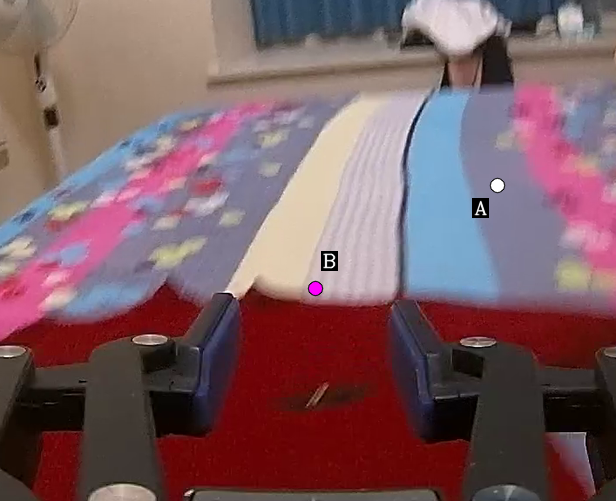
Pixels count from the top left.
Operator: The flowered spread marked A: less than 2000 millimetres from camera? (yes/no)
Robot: Yes
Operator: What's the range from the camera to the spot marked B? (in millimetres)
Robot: About 711 millimetres
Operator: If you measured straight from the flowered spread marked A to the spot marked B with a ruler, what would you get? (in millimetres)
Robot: About 399 millimetres
